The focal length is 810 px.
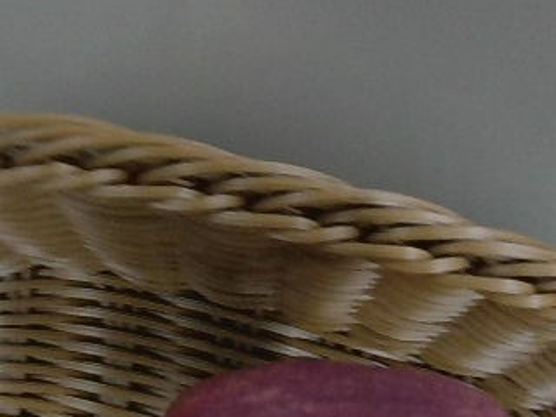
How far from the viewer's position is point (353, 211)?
6.84 inches

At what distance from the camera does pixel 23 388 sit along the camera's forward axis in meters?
0.228

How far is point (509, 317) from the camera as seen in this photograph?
0.185 metres

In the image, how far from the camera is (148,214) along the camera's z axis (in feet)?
0.607

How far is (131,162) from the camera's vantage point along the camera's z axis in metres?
0.174

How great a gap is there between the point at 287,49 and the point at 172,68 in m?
0.035

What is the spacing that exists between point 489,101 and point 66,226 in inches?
5.20

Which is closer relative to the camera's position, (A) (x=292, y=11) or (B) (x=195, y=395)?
(B) (x=195, y=395)

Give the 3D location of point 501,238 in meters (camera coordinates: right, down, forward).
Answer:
(0.049, 0.007, 0.175)

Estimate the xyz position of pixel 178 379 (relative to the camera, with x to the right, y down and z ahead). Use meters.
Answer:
(-0.029, 0.049, 0.231)

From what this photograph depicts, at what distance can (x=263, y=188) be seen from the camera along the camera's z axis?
0.571ft

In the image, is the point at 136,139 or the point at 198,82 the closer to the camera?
the point at 136,139

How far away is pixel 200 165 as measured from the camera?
173 millimetres

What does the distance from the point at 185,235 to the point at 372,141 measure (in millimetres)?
80

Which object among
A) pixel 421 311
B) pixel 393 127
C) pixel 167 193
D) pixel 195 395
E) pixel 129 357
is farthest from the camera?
pixel 393 127

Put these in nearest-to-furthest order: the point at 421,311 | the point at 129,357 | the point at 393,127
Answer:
the point at 421,311
the point at 129,357
the point at 393,127

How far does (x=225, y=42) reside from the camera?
0.249 metres

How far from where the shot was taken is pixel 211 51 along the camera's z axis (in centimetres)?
24.9

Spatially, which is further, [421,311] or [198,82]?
[198,82]

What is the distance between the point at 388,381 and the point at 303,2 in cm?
14.0

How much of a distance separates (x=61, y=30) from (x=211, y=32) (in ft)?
0.147

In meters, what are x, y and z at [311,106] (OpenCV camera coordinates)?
(0.010, -0.031, 0.249)

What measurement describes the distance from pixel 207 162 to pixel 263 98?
0.080m
